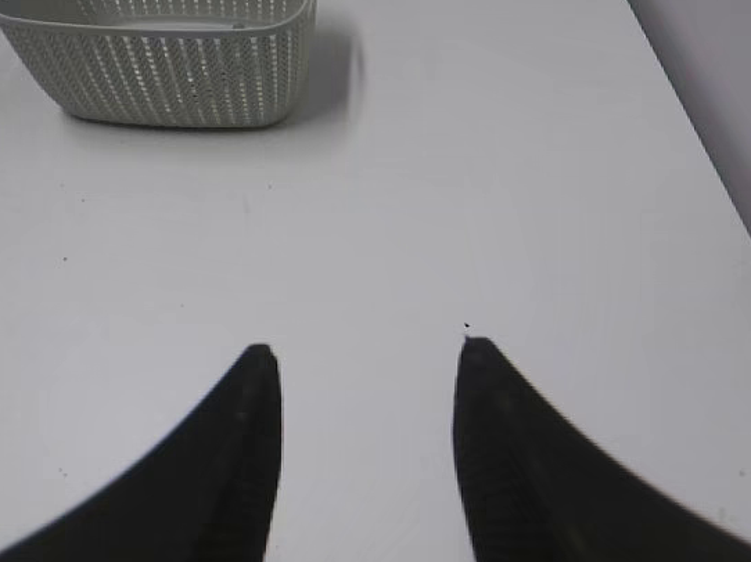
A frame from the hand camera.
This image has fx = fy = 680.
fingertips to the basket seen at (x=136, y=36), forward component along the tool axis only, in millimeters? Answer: 333
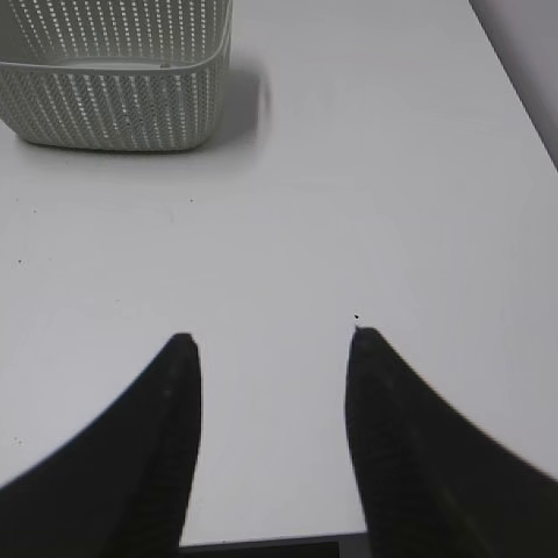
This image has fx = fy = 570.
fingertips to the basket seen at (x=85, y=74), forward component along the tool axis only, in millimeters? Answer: 332
